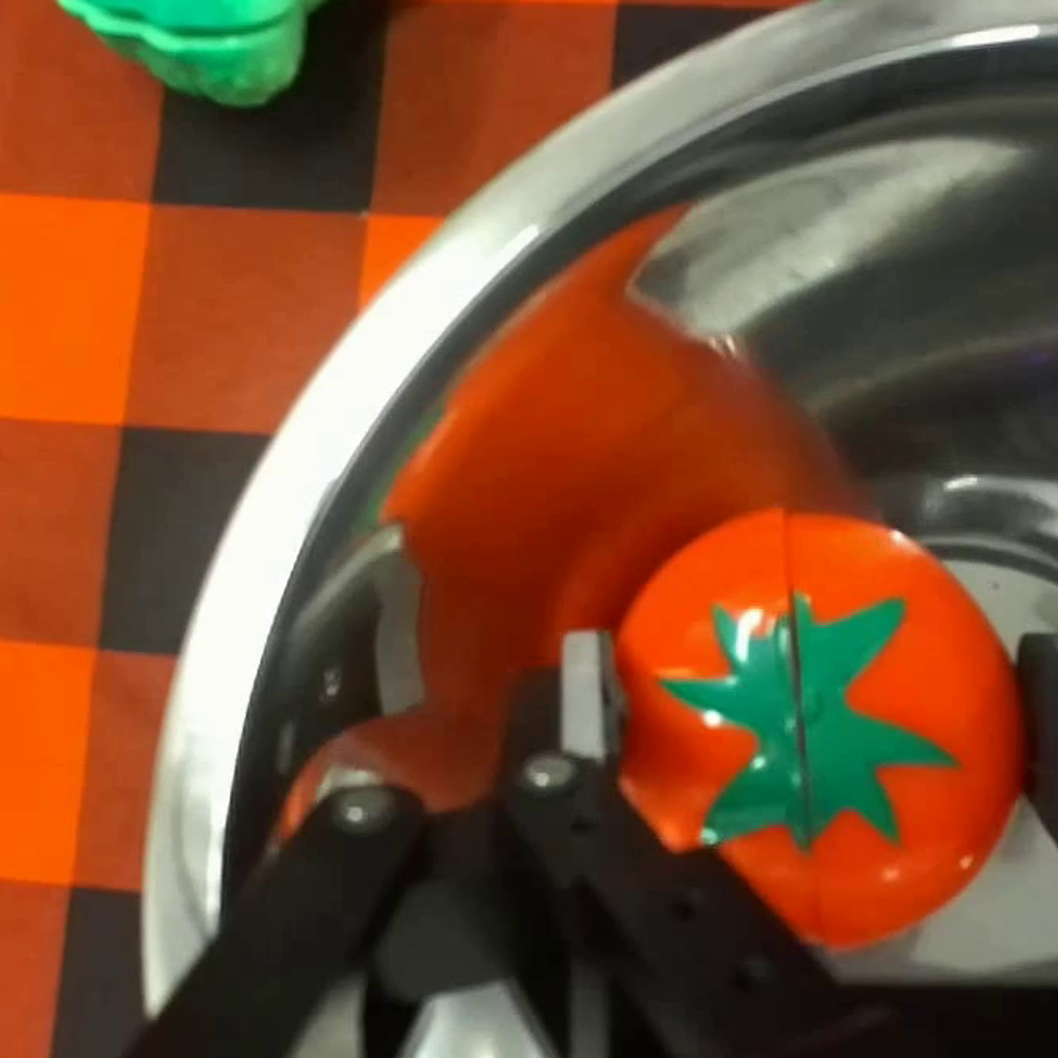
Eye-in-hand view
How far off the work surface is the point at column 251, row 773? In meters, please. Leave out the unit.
0.074
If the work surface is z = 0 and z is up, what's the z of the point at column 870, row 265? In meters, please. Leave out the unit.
0.050
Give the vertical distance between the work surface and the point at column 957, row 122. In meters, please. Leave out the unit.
0.066
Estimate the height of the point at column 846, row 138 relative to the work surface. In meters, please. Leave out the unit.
0.066
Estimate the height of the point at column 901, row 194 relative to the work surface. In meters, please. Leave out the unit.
0.058
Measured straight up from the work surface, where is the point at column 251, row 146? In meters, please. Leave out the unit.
0.000
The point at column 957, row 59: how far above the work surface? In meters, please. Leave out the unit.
0.073
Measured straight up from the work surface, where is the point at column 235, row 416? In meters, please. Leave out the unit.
0.000
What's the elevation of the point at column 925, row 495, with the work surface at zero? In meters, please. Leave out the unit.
0.015
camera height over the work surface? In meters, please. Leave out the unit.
0.197
